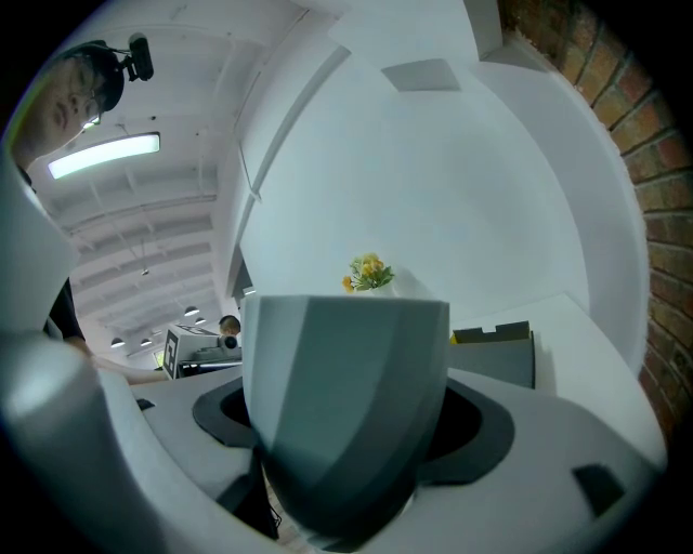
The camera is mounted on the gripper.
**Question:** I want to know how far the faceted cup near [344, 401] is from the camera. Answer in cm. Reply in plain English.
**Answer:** The camera sees the faceted cup near [344, 401] at a depth of 5.4 cm.

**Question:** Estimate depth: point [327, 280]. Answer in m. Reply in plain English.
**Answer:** Measured from the camera, point [327, 280] is 0.914 m away.

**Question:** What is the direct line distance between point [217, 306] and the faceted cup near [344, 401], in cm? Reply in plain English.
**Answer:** A straight line from point [217, 306] to the faceted cup near [344, 401] would be 686.3 cm long.

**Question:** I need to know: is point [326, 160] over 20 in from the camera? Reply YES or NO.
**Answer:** YES

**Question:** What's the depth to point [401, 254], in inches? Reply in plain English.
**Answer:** In this image, the depth of point [401, 254] is roughly 23.4 in.

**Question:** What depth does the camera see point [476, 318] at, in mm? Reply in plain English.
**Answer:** Point [476, 318] is at a depth of 459 mm.

